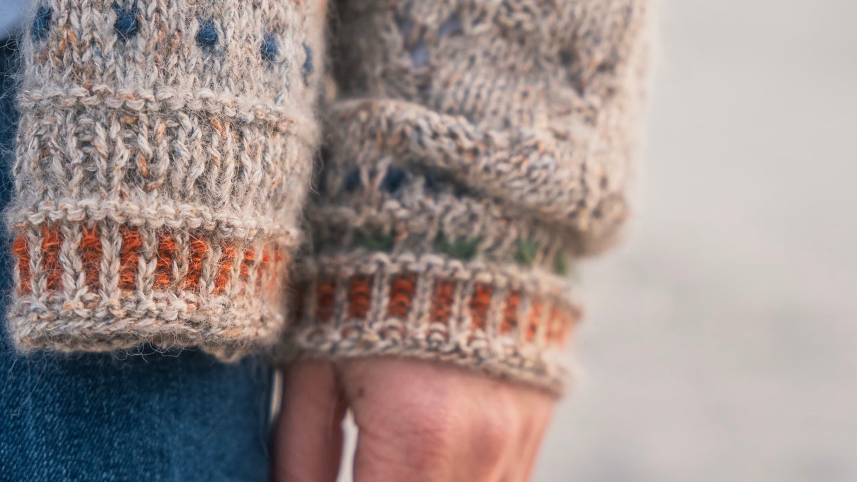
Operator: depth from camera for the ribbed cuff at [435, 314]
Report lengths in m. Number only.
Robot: 0.560
